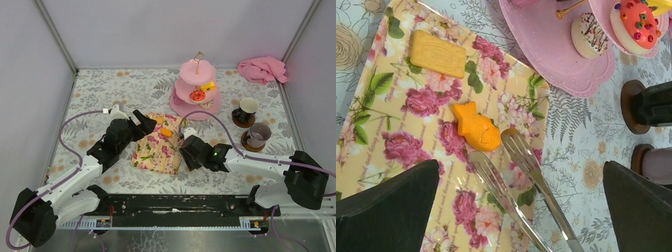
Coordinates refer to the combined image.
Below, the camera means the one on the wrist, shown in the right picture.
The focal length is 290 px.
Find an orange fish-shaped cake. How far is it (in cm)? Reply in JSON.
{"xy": [476, 128], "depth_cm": 29.4}
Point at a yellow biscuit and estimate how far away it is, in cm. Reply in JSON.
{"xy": [437, 54], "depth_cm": 28.3}
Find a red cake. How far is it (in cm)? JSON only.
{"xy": [638, 22], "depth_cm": 31.2}
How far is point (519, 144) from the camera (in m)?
0.330
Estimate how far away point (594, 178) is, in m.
0.457
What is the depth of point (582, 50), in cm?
44.4
